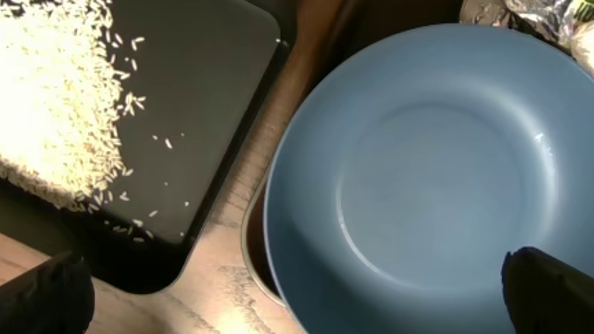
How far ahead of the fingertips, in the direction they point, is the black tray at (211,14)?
Still 7.9 in.
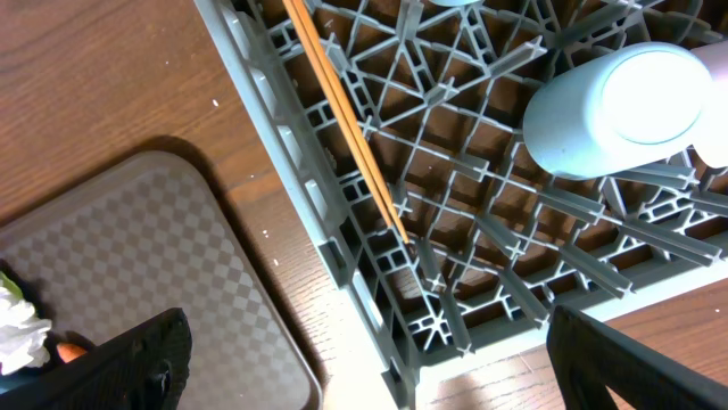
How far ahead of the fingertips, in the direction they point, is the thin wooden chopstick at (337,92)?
Still 8.6 in.
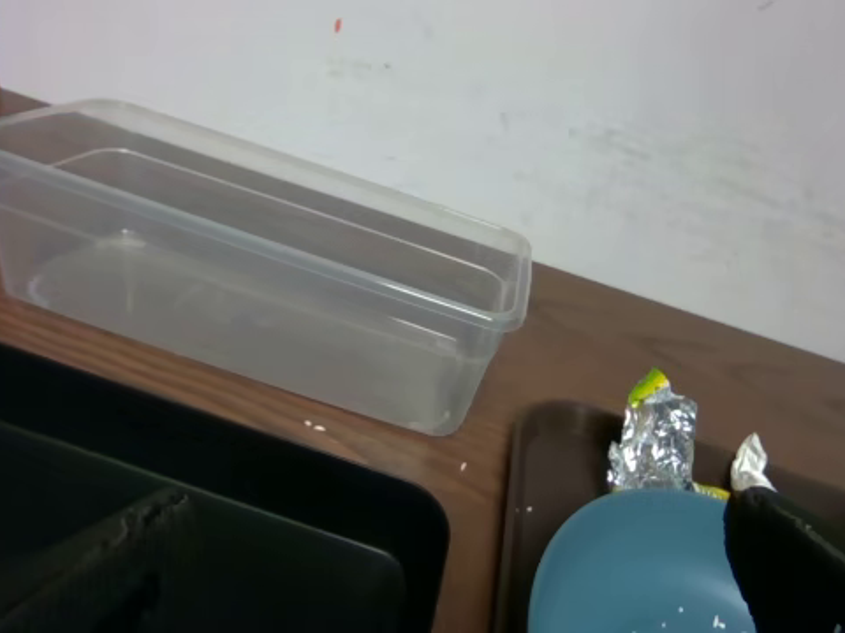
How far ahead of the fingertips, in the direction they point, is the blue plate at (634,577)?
Still 5.0 in.
